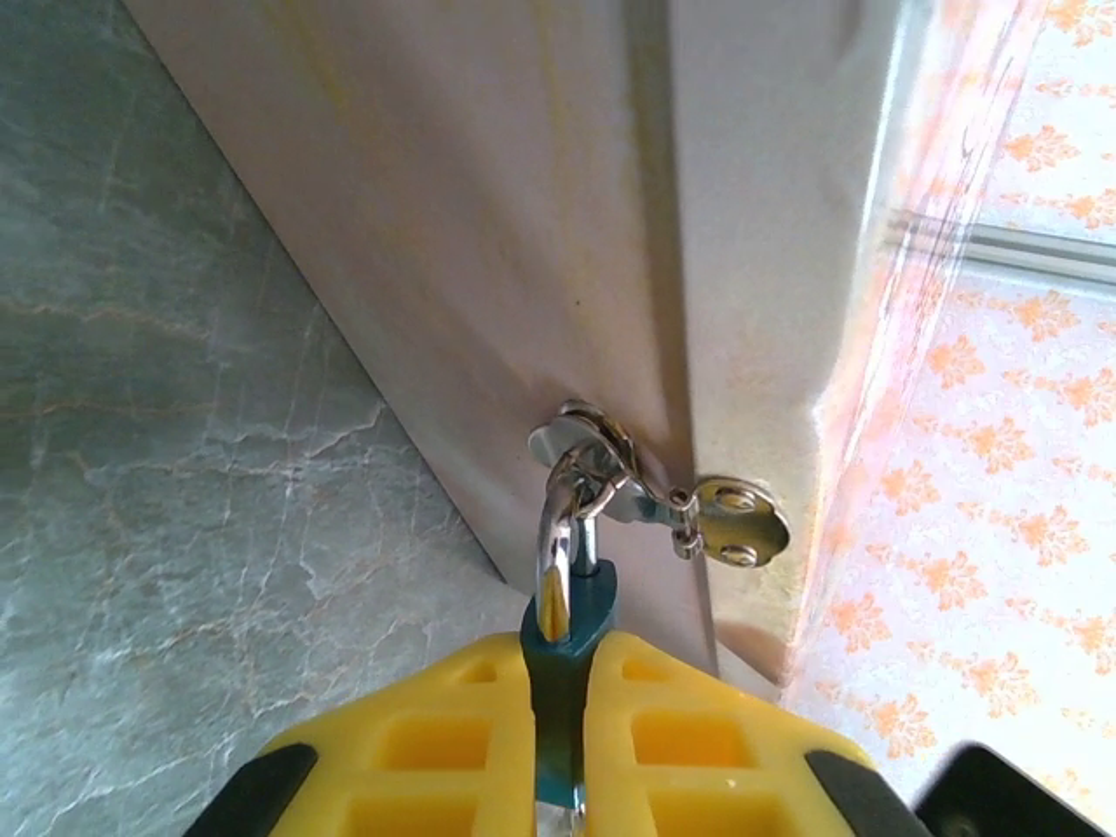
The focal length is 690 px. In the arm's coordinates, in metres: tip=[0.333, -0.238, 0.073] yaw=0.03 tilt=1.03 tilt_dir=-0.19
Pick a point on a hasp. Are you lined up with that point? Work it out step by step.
Hasp: at (698, 513)
Going straight down, the gripper lands at: (263, 513)
Error right in the picture ≈ 0.017 m
Error up in the picture ≈ 0.023 m
Picture right, in the arm's axes = (cos(yaw), sin(yaw)) = (cos(0.03), sin(0.03)) = (1.000, 0.030)
Picture up, in the arm's axes = (-sin(yaw), cos(yaw)) = (-0.030, 1.000)
Move = error right × picture right + error up × picture up = 0.017 × (1.000, 0.030) + 0.023 × (-0.030, 1.000) = (0.016, 0.024) m
Goal = tip + move = (0.333, -0.238) + (0.016, 0.024) = (0.349, -0.214) m
Length of the move = √(0.016² + 0.024²) = 0.029 m
Lined up (within 0.02 m)? 0.029 ≥ 0.02, so no
